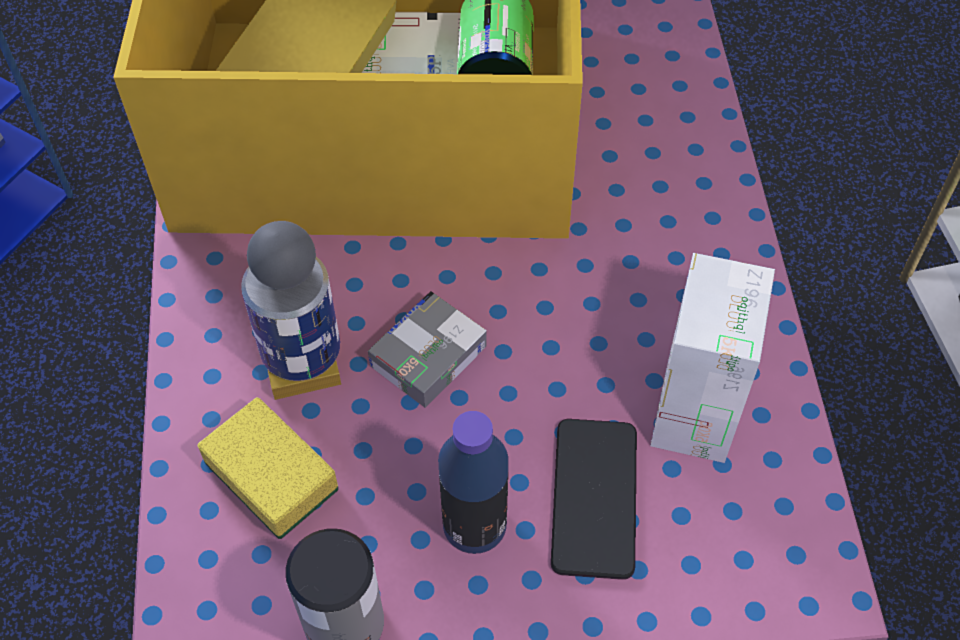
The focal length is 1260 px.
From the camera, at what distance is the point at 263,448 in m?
1.090

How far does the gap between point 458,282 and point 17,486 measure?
1195 mm

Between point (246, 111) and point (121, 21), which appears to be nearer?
point (246, 111)

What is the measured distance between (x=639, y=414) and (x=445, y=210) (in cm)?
27.3

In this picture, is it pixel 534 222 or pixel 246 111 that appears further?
pixel 534 222

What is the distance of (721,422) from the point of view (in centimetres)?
106.3

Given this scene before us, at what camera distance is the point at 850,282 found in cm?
231.8

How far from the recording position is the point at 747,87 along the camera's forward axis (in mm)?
2583

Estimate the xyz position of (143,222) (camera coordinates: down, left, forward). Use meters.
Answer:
(-0.186, 0.641, 2.402)

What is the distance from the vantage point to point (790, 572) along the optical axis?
1063 mm

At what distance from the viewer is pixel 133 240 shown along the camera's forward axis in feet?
7.806

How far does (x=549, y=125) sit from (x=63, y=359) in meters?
1.398

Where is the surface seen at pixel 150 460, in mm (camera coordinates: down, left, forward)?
(125, 293, 1124)

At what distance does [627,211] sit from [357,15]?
1.108 ft

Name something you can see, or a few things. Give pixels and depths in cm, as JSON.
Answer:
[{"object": "box", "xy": [713, 356], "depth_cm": 98.3}]

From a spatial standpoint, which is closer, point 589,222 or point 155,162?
point 155,162

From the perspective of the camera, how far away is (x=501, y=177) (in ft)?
3.864

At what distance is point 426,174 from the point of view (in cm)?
117.7
